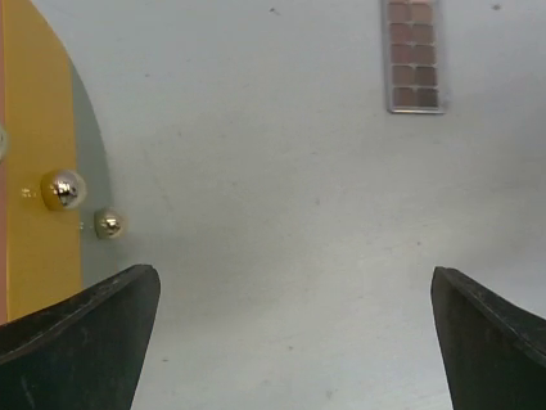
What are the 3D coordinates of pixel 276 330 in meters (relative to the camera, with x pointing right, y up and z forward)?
(0.003, -0.097, 0.387)

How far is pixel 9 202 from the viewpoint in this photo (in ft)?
0.77

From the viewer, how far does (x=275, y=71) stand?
1.450 feet

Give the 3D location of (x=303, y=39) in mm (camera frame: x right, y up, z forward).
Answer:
(28, 146, 450)

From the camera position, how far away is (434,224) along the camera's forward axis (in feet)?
1.34

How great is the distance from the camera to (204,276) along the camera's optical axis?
1.306 ft

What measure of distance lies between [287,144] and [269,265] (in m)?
0.10

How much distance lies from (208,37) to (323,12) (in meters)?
0.10

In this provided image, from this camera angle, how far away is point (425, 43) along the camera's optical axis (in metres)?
0.45

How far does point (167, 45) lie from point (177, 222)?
0.16 metres

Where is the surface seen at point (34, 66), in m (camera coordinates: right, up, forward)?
(-0.128, 0.075, 0.283)

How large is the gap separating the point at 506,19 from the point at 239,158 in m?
0.28

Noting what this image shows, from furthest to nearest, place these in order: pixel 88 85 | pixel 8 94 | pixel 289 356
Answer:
1. pixel 88 85
2. pixel 289 356
3. pixel 8 94

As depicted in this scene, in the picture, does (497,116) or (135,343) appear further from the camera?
(497,116)

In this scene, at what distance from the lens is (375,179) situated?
0.42 meters

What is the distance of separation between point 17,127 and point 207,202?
0.18 meters

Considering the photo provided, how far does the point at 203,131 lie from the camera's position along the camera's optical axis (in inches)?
16.86

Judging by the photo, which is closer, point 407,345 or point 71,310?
point 71,310

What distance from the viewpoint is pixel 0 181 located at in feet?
0.76

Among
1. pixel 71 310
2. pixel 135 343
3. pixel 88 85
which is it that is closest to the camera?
pixel 71 310

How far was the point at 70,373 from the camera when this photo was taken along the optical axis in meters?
0.10

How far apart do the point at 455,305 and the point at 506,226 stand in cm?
32.0

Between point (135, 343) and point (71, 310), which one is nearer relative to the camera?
point (71, 310)
